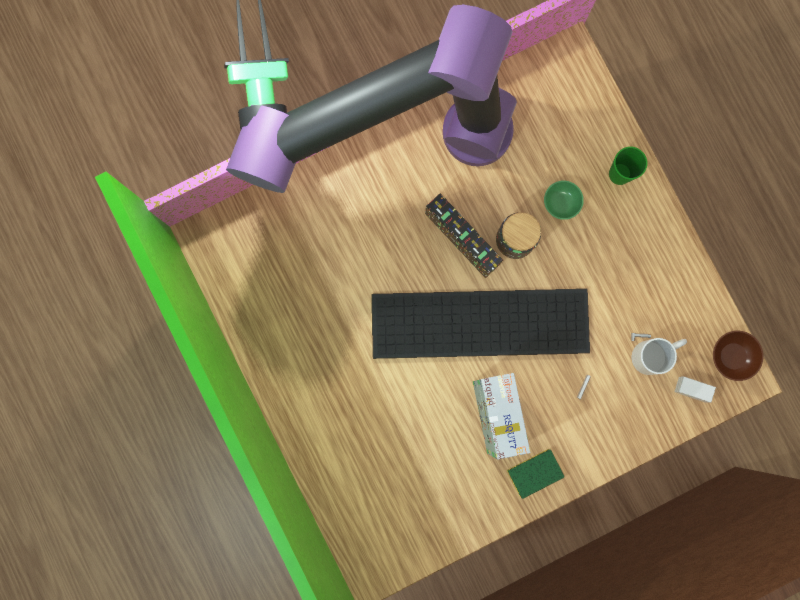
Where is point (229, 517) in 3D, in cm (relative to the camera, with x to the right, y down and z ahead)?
(-44.2, 56.3, 284.6)

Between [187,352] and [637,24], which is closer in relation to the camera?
[187,352]

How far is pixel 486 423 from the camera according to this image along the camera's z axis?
204.7 centimetres

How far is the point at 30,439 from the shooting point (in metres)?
2.864

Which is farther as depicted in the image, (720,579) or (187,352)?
(720,579)

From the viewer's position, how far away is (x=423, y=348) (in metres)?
2.191

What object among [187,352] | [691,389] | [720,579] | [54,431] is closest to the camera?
[187,352]

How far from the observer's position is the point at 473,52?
1.734 m

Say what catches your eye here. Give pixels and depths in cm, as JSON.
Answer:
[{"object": "box", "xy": [463, 235], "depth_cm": 213.3}, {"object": "bowl", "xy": [563, 200], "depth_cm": 222.8}]

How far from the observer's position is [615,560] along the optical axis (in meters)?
2.514

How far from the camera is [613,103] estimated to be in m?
2.251

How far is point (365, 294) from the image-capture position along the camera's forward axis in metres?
2.215

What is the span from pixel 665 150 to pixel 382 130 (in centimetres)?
101.7

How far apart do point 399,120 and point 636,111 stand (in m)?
0.953

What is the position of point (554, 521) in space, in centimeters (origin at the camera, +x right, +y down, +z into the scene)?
(40.0, 57.4, 284.6)

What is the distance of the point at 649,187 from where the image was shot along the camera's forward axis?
7.333 feet

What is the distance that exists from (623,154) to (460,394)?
0.575m

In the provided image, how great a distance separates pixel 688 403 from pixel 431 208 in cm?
64.6
